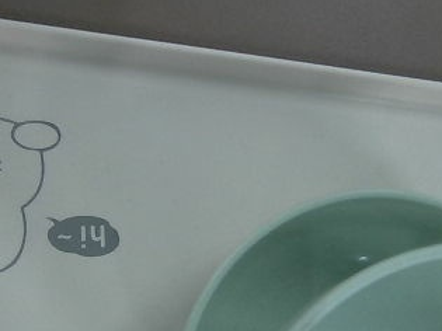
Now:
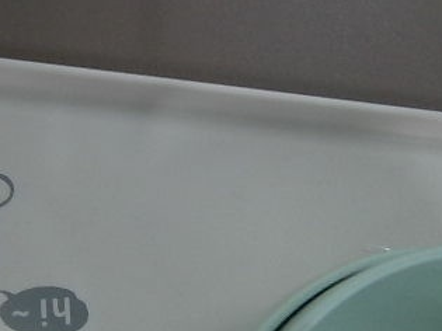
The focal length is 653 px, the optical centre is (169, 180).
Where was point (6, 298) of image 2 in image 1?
[52, 223]
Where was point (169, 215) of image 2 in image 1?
[187, 160]
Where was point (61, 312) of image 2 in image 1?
[97, 237]
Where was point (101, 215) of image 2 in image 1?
[132, 159]
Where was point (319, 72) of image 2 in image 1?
[317, 44]
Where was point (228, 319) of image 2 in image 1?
[234, 248]
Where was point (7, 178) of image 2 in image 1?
[55, 126]
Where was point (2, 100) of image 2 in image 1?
[52, 62]
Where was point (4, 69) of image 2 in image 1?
[55, 36]
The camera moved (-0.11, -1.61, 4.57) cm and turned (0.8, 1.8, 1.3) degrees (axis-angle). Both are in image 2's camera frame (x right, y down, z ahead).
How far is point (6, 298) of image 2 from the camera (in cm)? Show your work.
In image 1: (52, 223)
Lens distortion: small
Without the rotation = (52, 223) rotated by (-0.8, -1.8, -1.3) degrees = (32, 235)
Disparity in y = 235 - 298 = -63 px
Pixels from centre = 235 - 180 = 55 px
Depth = (focal length * move down - pixels from centre * move ahead) / disparity = (653 * (-1.61) - 55 * 4.57) / (-63) = (-1051.33 - 251.35) / (-63) = -1302.68 / (-63) = 20.7 cm
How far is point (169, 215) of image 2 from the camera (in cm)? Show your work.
In image 1: (187, 160)
Lens distortion: small
Without the rotation = (187, 160) rotated by (-0.8, -1.8, -1.3) degrees = (166, 169)
Disparity in y = 169 - 215 = -46 px
Pixels from centre = 169 - 180 = -11 px
Depth = (focal length * move down - pixels from centre * move ahead) / disparity = (653 * (-1.61) - (-11) * 4.57) / (-46) = (-1051.33 - (-50.27)) / (-46) = -1001.06 / (-46) = 21.8 cm
